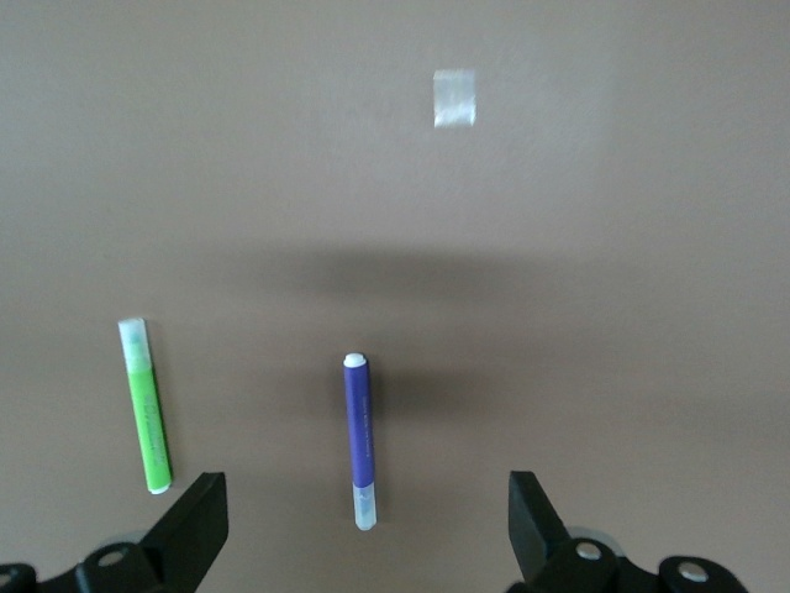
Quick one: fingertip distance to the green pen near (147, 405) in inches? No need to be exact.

9in

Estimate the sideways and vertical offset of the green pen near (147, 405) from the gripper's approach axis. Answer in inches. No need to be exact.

Left by 7in; down by 1in

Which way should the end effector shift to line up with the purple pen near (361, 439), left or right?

Left

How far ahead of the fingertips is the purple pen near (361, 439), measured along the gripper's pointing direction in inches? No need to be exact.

7in

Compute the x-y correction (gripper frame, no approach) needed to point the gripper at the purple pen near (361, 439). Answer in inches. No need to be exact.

Left by 1in; down by 2in

